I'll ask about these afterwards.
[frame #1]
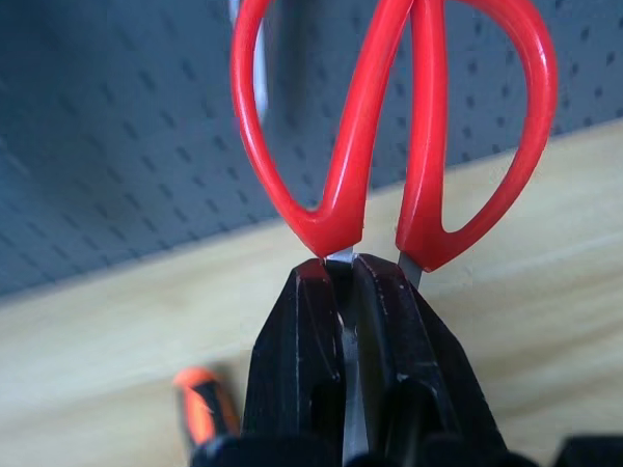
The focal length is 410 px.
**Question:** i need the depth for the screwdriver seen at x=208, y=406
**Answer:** 217 millimeters

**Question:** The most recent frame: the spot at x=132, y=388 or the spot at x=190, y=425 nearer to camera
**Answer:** the spot at x=190, y=425

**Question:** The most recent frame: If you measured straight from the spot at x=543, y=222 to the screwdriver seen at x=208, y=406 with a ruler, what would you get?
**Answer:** 235 millimeters

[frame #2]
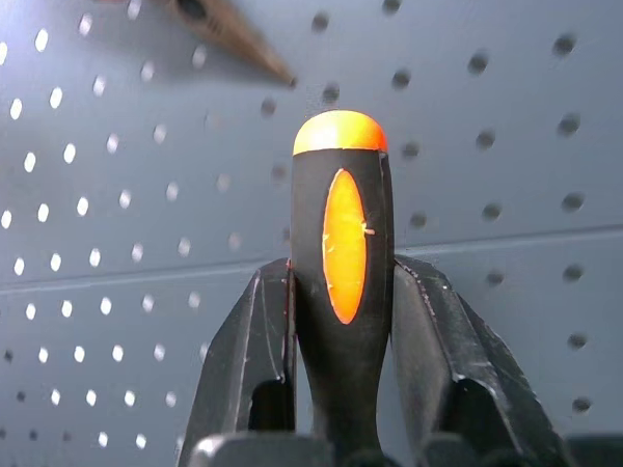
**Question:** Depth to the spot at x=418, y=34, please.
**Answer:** 140 millimeters

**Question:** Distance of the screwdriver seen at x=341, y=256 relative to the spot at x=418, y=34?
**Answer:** 94 millimeters

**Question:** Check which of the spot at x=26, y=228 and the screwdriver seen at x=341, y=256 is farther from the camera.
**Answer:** the spot at x=26, y=228

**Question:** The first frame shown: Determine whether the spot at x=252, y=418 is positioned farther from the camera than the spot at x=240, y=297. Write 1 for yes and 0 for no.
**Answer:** 0

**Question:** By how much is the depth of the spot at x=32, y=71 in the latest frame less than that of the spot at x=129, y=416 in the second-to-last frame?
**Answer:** 75 millimeters

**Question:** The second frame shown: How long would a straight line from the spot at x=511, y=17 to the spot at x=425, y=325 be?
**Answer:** 114 millimeters

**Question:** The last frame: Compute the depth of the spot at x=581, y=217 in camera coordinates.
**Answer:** 136 millimeters

